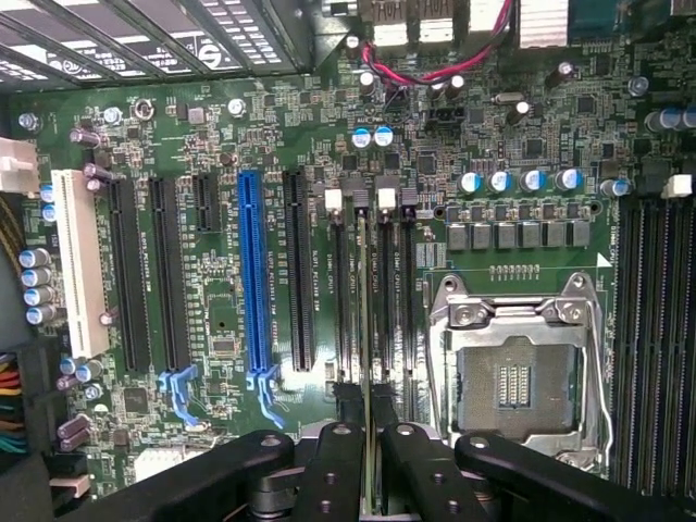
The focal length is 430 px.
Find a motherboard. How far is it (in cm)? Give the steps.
Location: (259, 260)
Opposite edges: (46, 279), (618, 256)
Size in pixels = √((618 - 46)² + (279 - 256)²) = 572 px
Real size ≈ 26.7 cm
Depth = focal length · real size / size in pixels = 430 · 26.7 / 572 = 20.1 cm
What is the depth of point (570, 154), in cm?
18.3
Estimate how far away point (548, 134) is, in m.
0.183
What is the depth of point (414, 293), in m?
0.194
